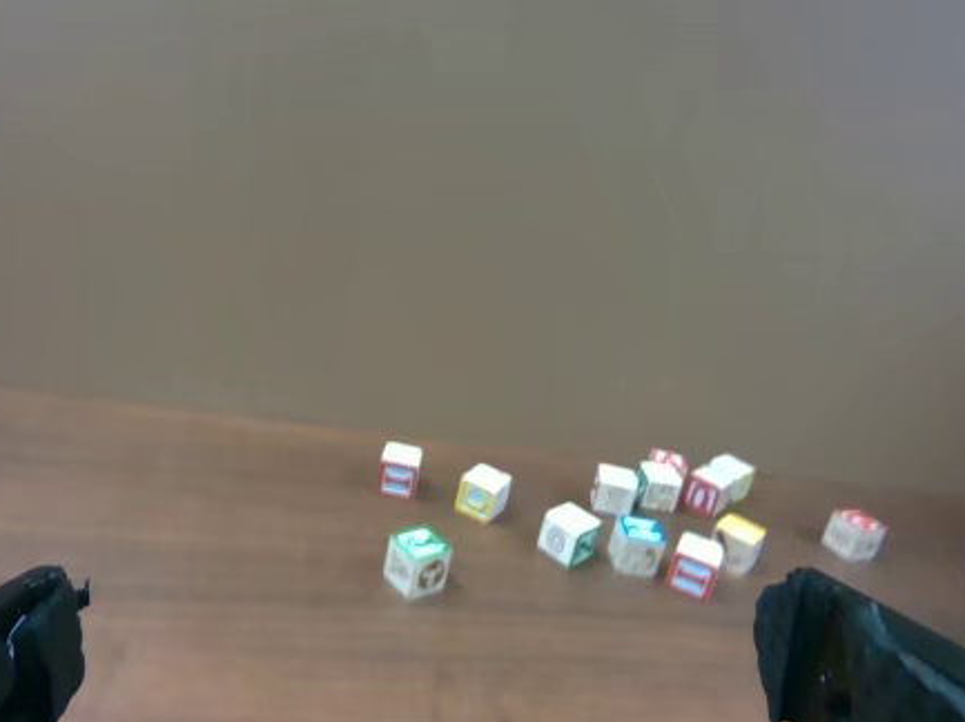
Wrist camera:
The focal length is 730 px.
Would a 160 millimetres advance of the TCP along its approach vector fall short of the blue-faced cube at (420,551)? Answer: Yes
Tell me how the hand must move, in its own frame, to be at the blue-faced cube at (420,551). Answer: It's 8 millimetres to the left, 238 millimetres down and 277 millimetres forward in the gripper's frame.
